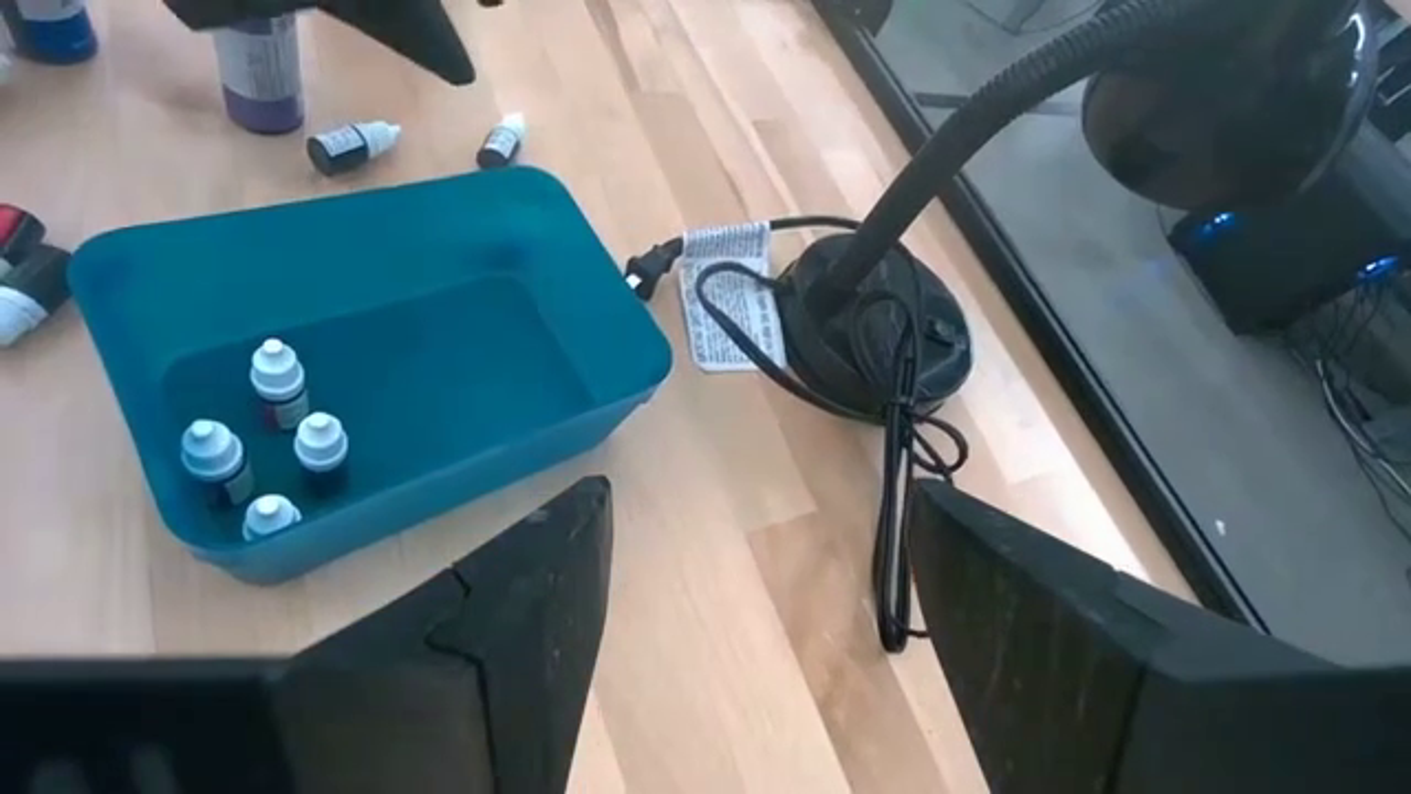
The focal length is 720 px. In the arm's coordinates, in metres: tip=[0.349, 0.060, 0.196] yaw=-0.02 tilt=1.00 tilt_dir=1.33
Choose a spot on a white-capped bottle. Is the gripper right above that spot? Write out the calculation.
White-capped bottle: at (212, 451)
Where the gripper would land: (556, 738)
Error right in the image: about -0.138 m
Error up in the image: about 0.078 m
Image right, in the arm's axes = (cos(yaw), sin(yaw)) = (cos(-0.02), sin(-0.02)) = (1.000, -0.020)
Image up, in the arm's axes = (-sin(yaw), cos(yaw)) = (0.020, 1.000)
Move = error right * image right + error up * image up = -0.138 * (1.000, -0.020) + 0.078 * (0.020, 1.000) = (-0.136, 0.081) m
Target = tip + move = (0.349, 0.060) + (-0.136, 0.081) = (0.213, 0.141) m
Distance to move = sqrt((-0.136)^2 + 0.081^2) = 0.158 m
Lined up (within 0.02 m)? 0.158 >= 0.02, so no
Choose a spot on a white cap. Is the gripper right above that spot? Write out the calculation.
White cap: at (320, 440)
Where the gripper would land: (556, 738)
Error right in the image: about -0.106 m
Error up in the image: about 0.089 m
Image right, in the arm's axes = (cos(yaw), sin(yaw)) = (cos(-0.02), sin(-0.02)) = (1.000, -0.020)
Image up, in the arm's axes = (-sin(yaw), cos(yaw)) = (0.020, 1.000)
Move = error right * image right + error up * image up = -0.106 * (1.000, -0.020) + 0.089 * (0.020, 1.000) = (-0.104, 0.091) m
Target = tip + move = (0.349, 0.060) + (-0.104, 0.091) = (0.245, 0.151) m
Distance to move = sqrt((-0.104)^2 + 0.091^2) = 0.138 m
Lined up (within 0.02 m)? 0.138 >= 0.02, so no
